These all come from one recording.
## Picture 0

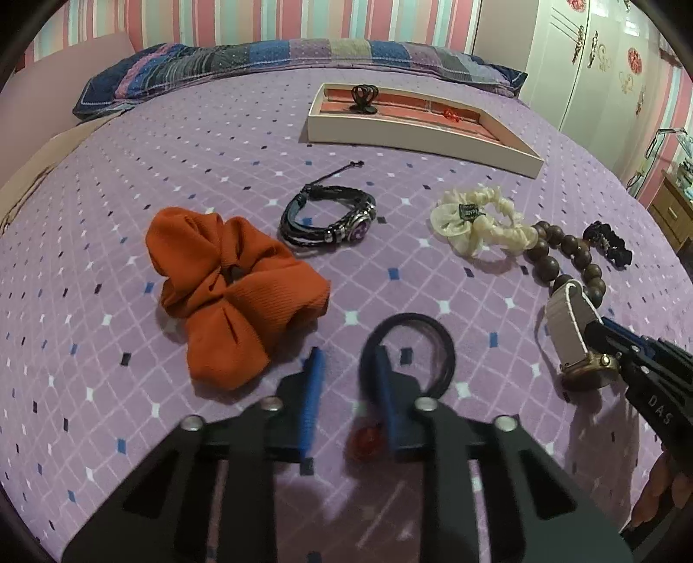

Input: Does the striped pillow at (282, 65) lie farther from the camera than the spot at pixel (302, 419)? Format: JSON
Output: {"estimate": true}
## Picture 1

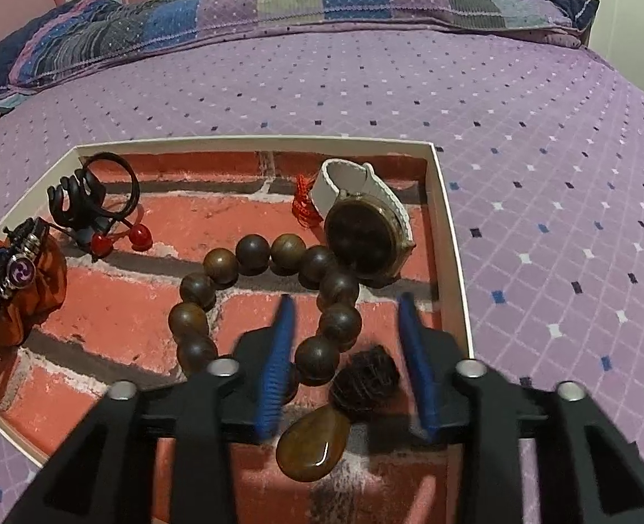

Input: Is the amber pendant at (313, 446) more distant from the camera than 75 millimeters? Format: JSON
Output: {"estimate": true}
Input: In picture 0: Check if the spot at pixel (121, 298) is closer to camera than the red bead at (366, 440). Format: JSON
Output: {"estimate": false}
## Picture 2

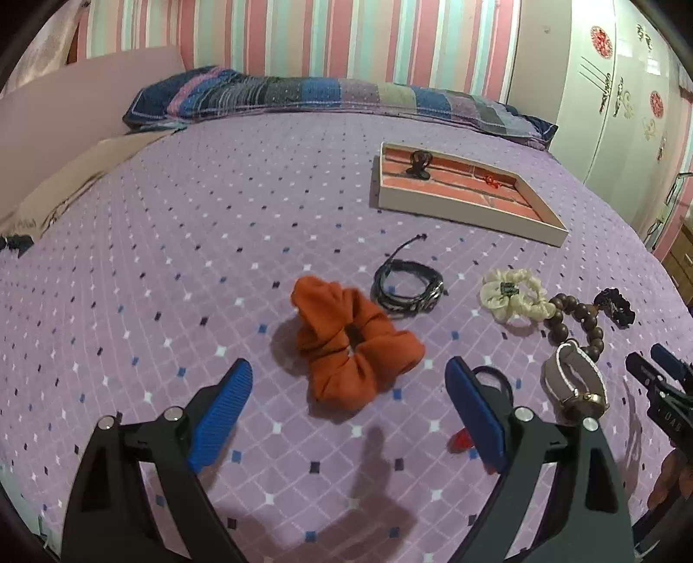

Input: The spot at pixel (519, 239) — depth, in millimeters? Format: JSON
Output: {"estimate_mm": 347}
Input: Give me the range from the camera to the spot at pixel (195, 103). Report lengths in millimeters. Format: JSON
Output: {"estimate_mm": 883}
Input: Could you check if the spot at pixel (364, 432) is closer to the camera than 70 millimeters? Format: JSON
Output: {"estimate": false}
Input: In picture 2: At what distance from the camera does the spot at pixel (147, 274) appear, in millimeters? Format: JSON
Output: {"estimate_mm": 234}
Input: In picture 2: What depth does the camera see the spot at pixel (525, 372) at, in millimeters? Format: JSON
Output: {"estimate_mm": 185}
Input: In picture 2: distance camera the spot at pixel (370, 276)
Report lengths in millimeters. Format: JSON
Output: {"estimate_mm": 256}
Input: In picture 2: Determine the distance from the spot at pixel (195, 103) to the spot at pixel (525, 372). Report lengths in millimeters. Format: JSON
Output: {"estimate_mm": 1450}
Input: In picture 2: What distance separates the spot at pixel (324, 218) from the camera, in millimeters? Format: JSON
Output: {"estimate_mm": 329}
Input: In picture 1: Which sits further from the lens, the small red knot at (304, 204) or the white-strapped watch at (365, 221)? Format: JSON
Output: {"estimate": "small red knot"}
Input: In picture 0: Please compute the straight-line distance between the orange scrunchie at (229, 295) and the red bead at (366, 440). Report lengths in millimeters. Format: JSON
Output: {"estimate_mm": 84}
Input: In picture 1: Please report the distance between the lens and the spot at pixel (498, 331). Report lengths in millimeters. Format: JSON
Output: {"estimate_mm": 154}
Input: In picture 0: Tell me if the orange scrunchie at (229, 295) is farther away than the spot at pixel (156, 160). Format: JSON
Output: {"estimate": false}
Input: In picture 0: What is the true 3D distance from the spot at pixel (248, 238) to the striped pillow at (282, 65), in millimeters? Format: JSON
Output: {"estimate_mm": 1051}
